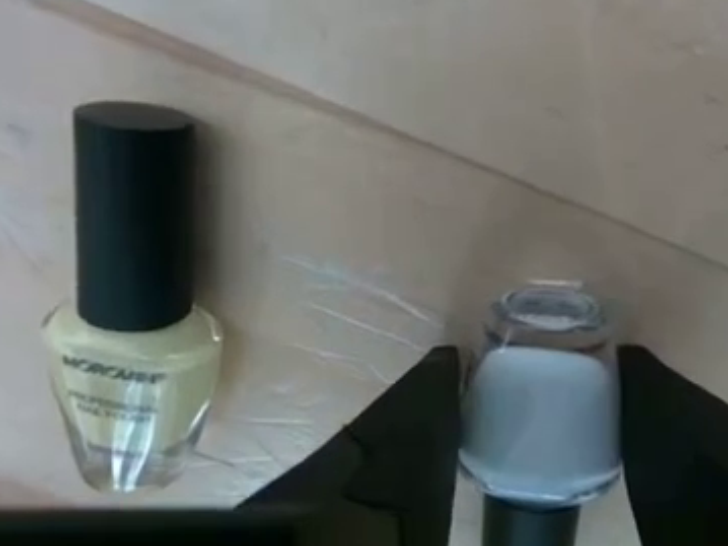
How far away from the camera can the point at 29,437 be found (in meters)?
0.127

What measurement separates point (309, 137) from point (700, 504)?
0.220 ft

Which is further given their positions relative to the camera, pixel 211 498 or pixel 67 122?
pixel 211 498

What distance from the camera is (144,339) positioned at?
0.328 ft

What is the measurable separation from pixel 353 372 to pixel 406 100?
44 millimetres

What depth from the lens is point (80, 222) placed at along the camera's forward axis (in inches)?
3.72

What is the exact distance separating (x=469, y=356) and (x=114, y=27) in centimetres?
6.7

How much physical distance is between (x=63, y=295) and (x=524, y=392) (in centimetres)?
7.4

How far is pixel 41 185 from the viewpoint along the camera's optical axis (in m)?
0.106

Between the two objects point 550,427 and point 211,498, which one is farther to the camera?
point 211,498

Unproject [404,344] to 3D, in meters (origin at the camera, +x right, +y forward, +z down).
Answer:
(0.007, 0.102, 0.011)

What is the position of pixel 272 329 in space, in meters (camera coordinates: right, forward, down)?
(-0.014, 0.107, 0.009)

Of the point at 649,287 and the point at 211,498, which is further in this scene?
the point at 211,498

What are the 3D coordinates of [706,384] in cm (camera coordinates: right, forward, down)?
(5.2, 9.3, 1.7)

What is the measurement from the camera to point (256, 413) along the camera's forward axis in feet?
0.373

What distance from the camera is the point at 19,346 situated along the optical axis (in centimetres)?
11.9

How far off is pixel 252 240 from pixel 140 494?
5.7 centimetres

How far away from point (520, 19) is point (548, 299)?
39 mm

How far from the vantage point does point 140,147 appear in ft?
0.292

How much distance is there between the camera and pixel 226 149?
96 millimetres

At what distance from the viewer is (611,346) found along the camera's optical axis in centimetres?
9.1
